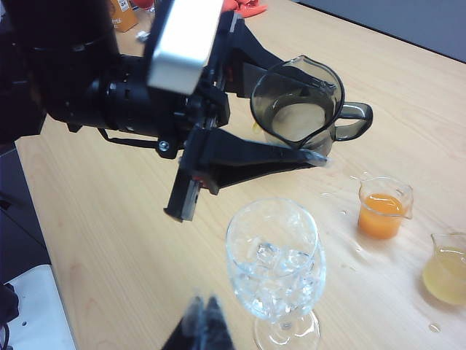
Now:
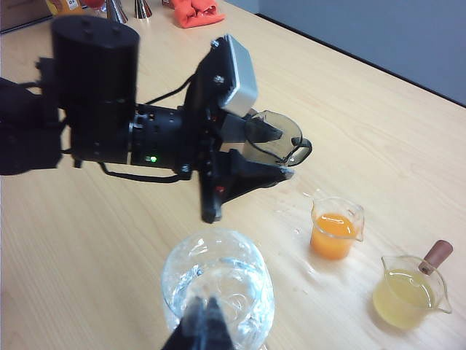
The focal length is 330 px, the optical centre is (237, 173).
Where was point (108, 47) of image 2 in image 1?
moved
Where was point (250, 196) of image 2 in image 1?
[297, 179]
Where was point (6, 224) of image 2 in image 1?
[79, 206]
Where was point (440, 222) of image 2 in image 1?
out of view
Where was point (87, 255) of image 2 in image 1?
[149, 233]
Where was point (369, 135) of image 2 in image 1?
[418, 117]
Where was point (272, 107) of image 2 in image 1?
hidden
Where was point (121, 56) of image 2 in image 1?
moved
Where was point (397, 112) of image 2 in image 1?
[448, 93]
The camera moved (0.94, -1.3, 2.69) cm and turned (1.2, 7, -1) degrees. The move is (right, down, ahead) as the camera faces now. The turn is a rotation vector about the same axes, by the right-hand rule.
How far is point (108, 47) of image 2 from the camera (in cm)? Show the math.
Match in image 1: it moved, so can't triangulate
Depth by eye ≈ 22.1 cm
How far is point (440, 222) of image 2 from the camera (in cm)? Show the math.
Match in image 1: out of view, so can't triangulate
Depth by eye ≈ 44.5 cm
